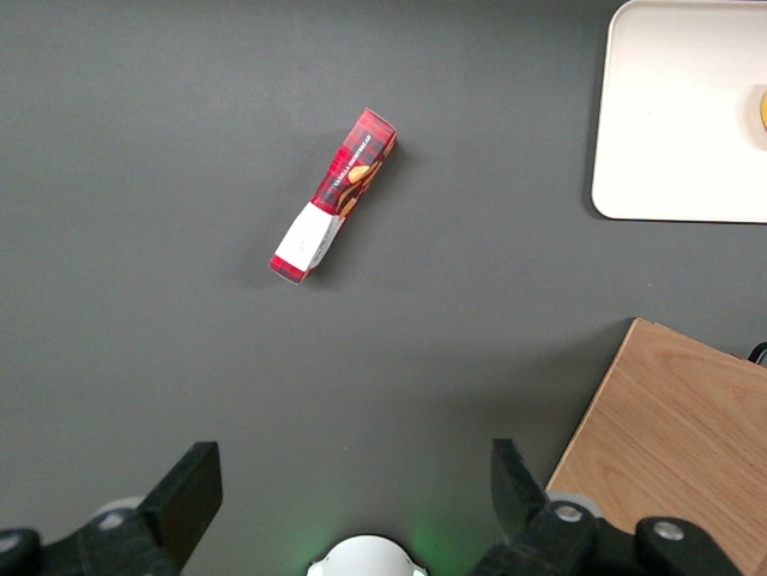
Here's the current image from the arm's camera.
[request] Measure the red cookie box at (x=336, y=195) for me, longest side. Use m. Tell me briefly.
[reply] around 0.204 meters
[request] How do the cream tray at (x=683, y=108) and the wooden two-drawer cabinet at (x=671, y=444) compare, which is closer to the camera? Answer in a sentence.
[reply] I'd say the wooden two-drawer cabinet.
